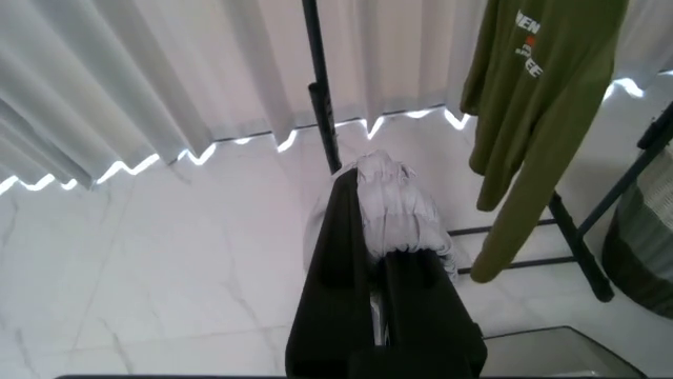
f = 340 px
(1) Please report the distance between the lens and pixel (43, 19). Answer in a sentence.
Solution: Along the camera's viewing axis, pixel (43, 19) is 108.9 cm out.
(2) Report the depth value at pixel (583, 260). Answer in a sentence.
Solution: The camera sees pixel (583, 260) at a depth of 107.2 cm.
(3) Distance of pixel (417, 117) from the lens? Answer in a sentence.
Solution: Relative to the camera, pixel (417, 117) sits at a depth of 157.5 cm.
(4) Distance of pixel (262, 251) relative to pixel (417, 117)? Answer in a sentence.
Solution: Measured in 3D, the distance from pixel (417, 117) to pixel (262, 251) is 91.3 cm.
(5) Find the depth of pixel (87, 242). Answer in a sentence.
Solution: From the lens, pixel (87, 242) is about 139.2 cm away.
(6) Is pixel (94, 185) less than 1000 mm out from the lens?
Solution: No
